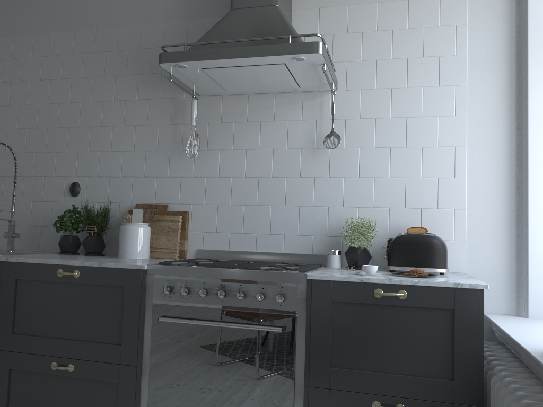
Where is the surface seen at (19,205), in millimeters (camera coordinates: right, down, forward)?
(-1709, 16, 3194)

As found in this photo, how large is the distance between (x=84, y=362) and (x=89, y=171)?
50.8 inches

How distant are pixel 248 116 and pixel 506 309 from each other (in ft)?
5.76

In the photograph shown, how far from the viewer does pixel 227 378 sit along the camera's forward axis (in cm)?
210

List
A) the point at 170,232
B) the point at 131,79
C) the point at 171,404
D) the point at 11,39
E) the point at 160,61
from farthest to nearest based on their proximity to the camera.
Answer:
1. the point at 11,39
2. the point at 131,79
3. the point at 170,232
4. the point at 160,61
5. the point at 171,404

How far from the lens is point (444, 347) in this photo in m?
1.89

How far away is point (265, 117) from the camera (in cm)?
279

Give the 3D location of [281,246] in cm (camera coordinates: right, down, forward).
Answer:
(6, 25, 271)

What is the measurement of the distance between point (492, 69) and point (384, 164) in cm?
74

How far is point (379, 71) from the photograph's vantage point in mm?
2639

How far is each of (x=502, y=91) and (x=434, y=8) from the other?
592 mm

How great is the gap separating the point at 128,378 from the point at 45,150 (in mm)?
1741

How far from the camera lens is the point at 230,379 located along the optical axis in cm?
210

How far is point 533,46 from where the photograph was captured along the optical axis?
7.76 feet

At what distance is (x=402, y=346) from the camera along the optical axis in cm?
193

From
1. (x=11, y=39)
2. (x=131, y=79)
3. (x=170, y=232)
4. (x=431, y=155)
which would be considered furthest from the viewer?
(x=11, y=39)

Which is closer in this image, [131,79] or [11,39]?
[131,79]

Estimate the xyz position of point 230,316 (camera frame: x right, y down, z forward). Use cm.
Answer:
(-18, 51, 212)

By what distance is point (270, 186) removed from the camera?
9.03 feet

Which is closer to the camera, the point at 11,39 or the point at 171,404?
the point at 171,404

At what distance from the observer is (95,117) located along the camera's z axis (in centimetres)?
309

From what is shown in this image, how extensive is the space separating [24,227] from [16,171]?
38 cm

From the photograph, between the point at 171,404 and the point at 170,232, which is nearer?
the point at 171,404
